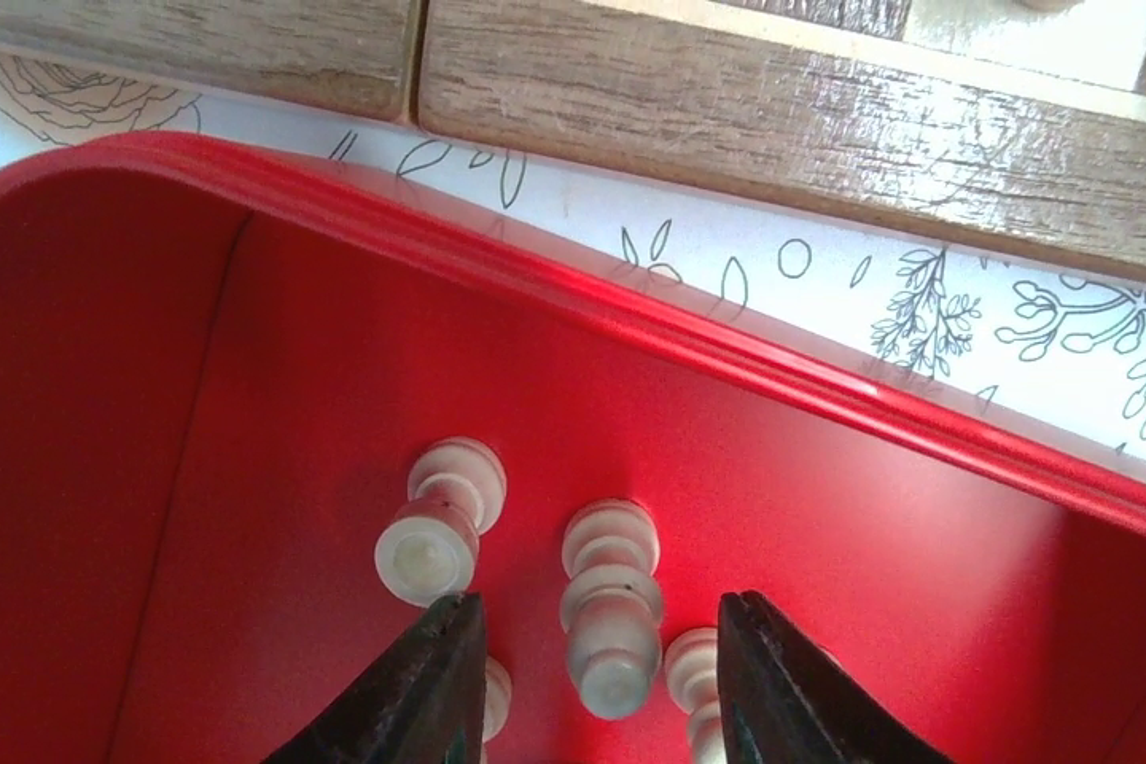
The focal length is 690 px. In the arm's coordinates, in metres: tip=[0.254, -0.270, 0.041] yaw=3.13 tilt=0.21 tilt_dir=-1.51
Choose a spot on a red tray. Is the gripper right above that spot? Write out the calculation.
Red tray: at (865, 398)
Spot straight below the gripper: (600, 629)
Offset right in the picture ~ 0.026 m
Offset up in the picture ~ 0.037 m
Picture right, in the arm's axes = (cos(yaw), sin(yaw)) = (cos(3.13), sin(3.13)) = (-1.000, 0.012)
Picture up, in the arm's axes = (-sin(yaw), cos(yaw)) = (-0.012, -1.000)
Move = offset right * picture right + offset up * picture up = 0.026 * (-1.000, 0.012) + 0.037 * (-0.012, -1.000) = (-0.026, -0.037) m
New position = tip + move = (0.254, -0.270) + (-0.026, -0.037) = (0.228, -0.307) m
Distance to move = sqrt((-0.026)**2 + (-0.037)**2) = 0.045 m
Lined up (within 0.02 m)? 0.045 >= 0.02, so no
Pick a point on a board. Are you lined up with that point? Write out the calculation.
Board: at (801, 96)
Spot straight below the gripper: (600, 629)
Offset right in the picture ~ 0.026 m
Offset up in the picture ~ 0.069 m
Picture right, in the arm's axes = (cos(yaw), sin(yaw)) = (cos(3.13), sin(3.13)) = (-1.000, 0.012)
Picture up, in the arm's axes = (-sin(yaw), cos(yaw)) = (-0.012, -1.000)
Move = offset right * picture right + offset up * picture up = 0.026 * (-1.000, 0.012) + 0.069 * (-0.012, -1.000) = (-0.027, -0.069) m
New position = tip + move = (0.254, -0.270) + (-0.027, -0.069) = (0.227, -0.339) m
Distance to move = sqrt((-0.027)**2 + (-0.069)**2) = 0.074 m
Lined up (within 0.02 m)? 0.074 >= 0.02, so no
